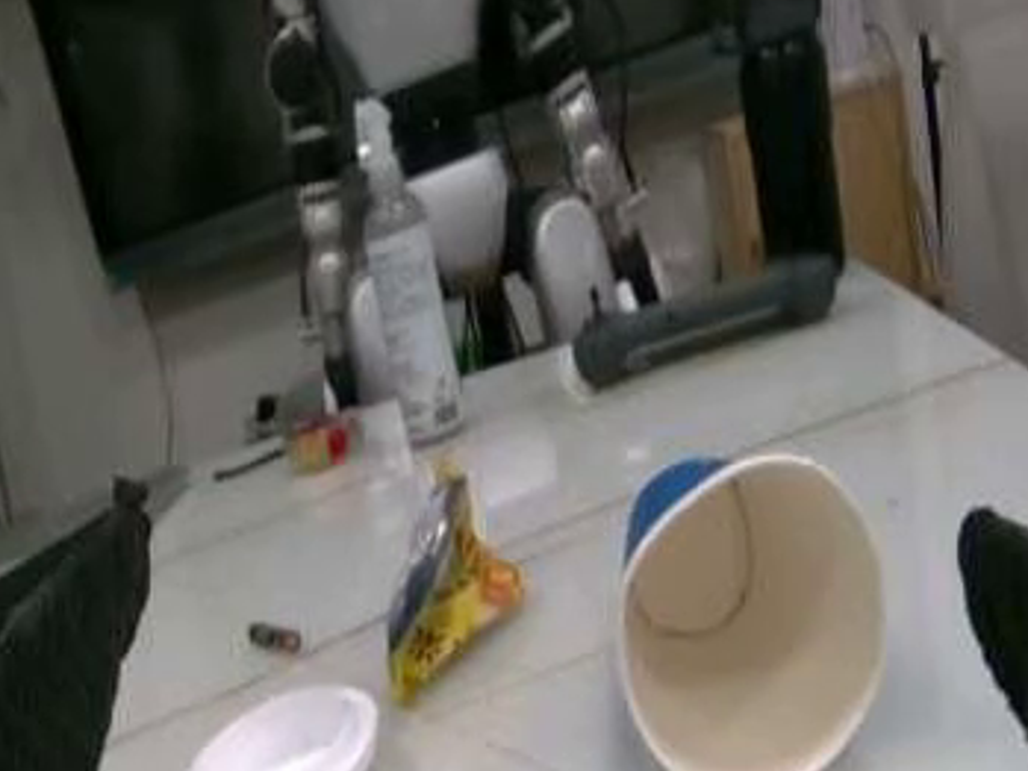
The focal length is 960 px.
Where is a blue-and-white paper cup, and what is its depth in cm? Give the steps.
Pixel: (752, 622)
Edge pixels: (620, 629), (882, 629)
Size in the image = 882 - 620 = 262 px
Real size ≈ 8.9 cm
Distance from the camera = focal length · real size / size in the image = 960 · 8.9 / 262 = 32.6 cm
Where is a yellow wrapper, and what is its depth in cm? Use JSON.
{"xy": [458, 587], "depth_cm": 50.4}
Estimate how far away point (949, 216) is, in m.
1.970
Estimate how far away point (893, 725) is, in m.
0.336
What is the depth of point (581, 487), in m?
0.631
